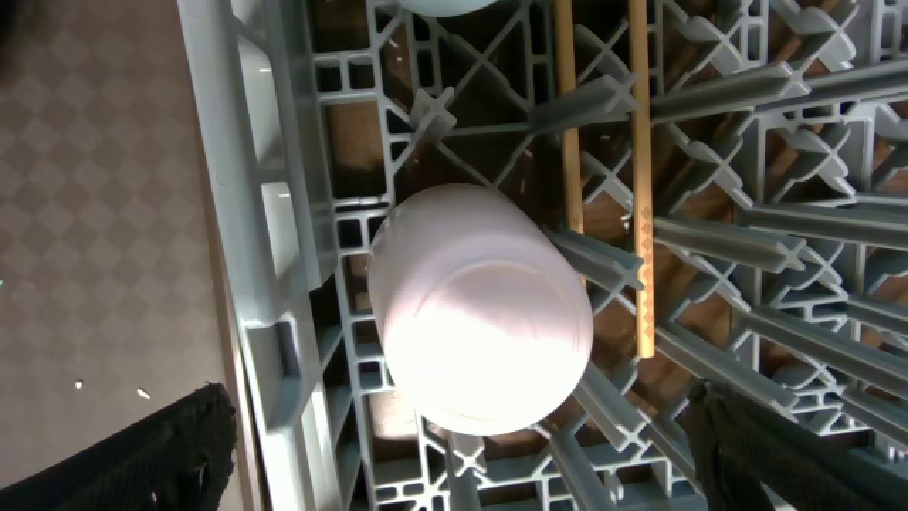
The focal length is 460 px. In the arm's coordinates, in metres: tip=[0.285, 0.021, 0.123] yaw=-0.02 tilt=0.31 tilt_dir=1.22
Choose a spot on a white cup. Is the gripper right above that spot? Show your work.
White cup: at (480, 303)
Where the gripper would land: (439, 374)
Error right in the image: about 0.010 m
Error up in the image: about 0.019 m
Image right, in the arm's axes = (cos(yaw), sin(yaw)) = (cos(-0.02), sin(-0.02)) = (1.000, -0.020)
Image up, in the arm's axes = (-sin(yaw), cos(yaw)) = (0.020, 1.000)
Move = error right * image right + error up * image up = 0.010 * (1.000, -0.020) + 0.019 * (0.020, 1.000) = (0.010, 0.019) m
New position = tip + move = (0.285, 0.021) + (0.010, 0.019) = (0.295, 0.040) m
Length of the move = sqrt(0.010^2 + 0.019^2) = 0.021 m
Lined up (within 0.02 m)? 0.021 >= 0.02, so no
